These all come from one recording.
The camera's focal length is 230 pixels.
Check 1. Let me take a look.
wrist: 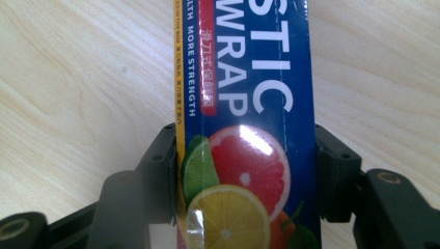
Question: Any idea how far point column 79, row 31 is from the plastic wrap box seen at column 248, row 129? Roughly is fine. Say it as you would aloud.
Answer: One hundred thirty-one millimetres.

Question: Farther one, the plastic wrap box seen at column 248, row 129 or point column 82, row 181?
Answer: Point column 82, row 181.

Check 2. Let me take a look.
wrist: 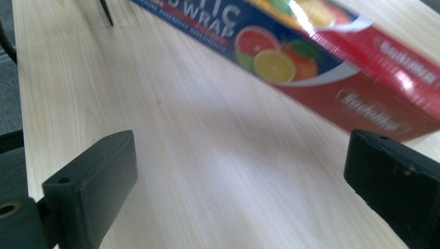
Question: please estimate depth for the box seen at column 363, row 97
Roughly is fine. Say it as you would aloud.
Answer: One hundred sixty-five millimetres.

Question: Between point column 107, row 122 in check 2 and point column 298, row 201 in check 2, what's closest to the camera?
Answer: Point column 298, row 201 in check 2.

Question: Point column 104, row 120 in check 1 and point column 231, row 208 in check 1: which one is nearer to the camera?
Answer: Point column 231, row 208 in check 1.

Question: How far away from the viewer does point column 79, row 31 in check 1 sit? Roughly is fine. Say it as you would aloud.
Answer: One hundred thirty-six millimetres.

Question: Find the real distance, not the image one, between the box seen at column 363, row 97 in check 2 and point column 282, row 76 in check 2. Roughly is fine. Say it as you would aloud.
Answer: Sixty-one millimetres.

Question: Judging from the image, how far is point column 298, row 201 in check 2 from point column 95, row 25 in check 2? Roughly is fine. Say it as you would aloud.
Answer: Three hundred sixty-two millimetres.

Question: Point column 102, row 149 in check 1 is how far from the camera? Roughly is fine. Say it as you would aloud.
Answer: One hundred thirty-one millimetres.

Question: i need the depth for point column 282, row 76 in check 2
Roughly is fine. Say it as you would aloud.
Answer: One hundred eighty-one millimetres.

